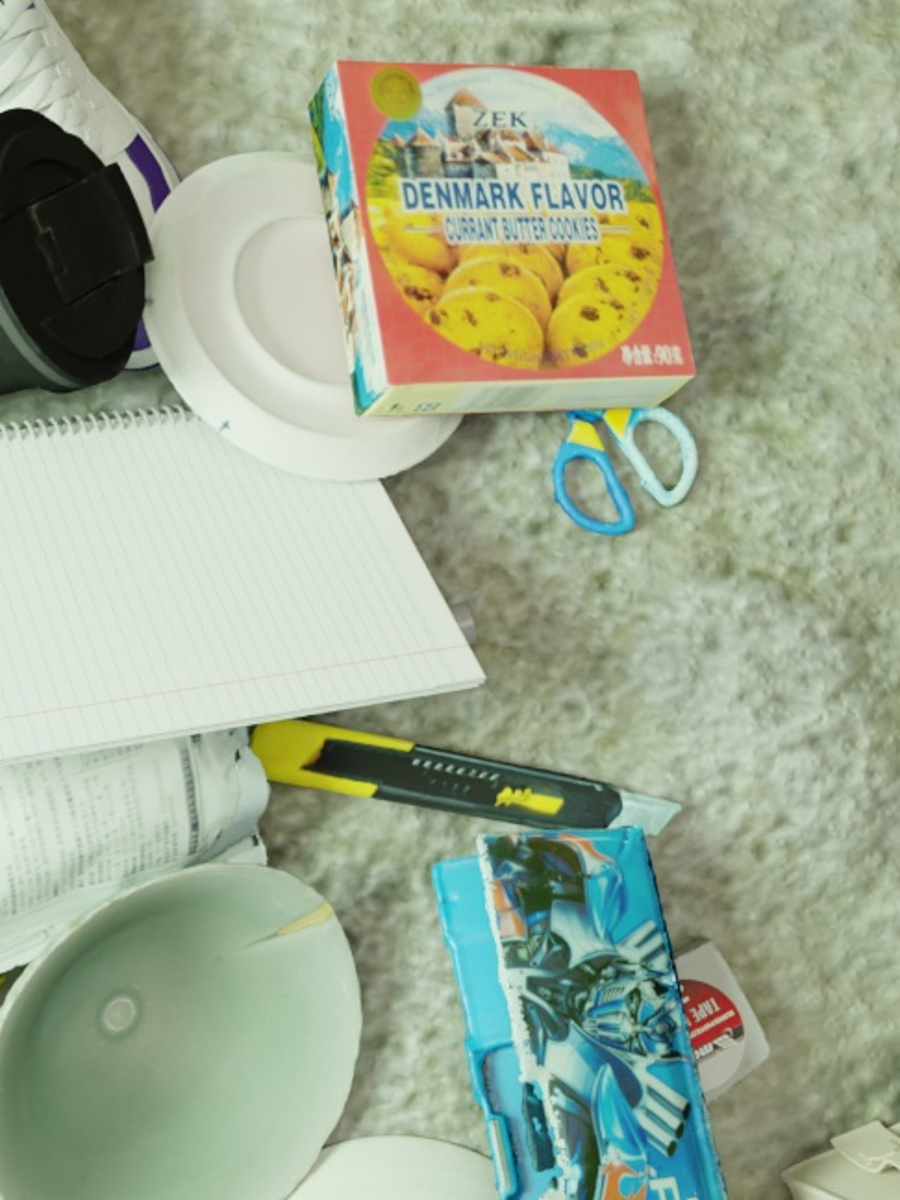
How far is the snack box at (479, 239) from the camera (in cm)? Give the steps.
Endpoints: (331, 239), (669, 239)
True span: about 14.3 cm
Apparent span = 669 - 331 = 338 px
Focal length: about 1700 px
Depth = focal length * true span / apparent span = 1700 * 14.3 / 338 = 71.9 cm
